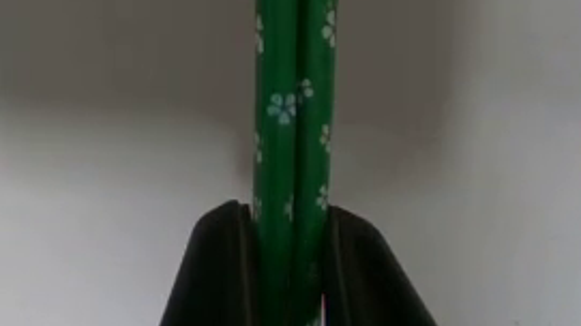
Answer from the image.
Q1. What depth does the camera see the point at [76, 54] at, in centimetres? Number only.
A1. 15.4

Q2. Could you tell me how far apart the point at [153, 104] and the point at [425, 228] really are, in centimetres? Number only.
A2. 7.1

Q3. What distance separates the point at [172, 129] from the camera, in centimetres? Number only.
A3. 15.9

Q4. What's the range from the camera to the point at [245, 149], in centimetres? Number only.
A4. 15.9

